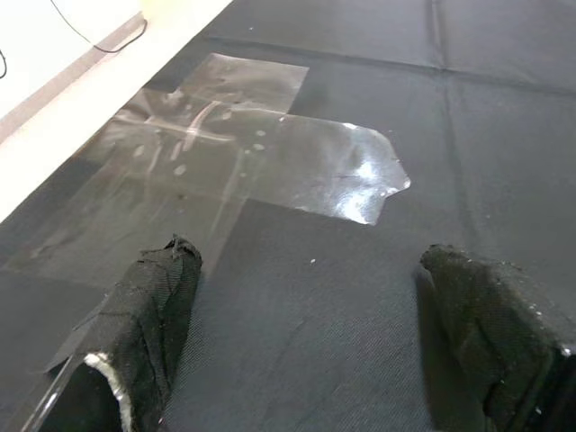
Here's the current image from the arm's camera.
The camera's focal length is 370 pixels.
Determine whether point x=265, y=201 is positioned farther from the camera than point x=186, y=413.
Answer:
yes
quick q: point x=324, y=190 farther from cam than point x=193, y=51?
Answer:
no
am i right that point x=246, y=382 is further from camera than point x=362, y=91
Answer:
no
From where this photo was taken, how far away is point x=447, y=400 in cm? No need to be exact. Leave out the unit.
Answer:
9
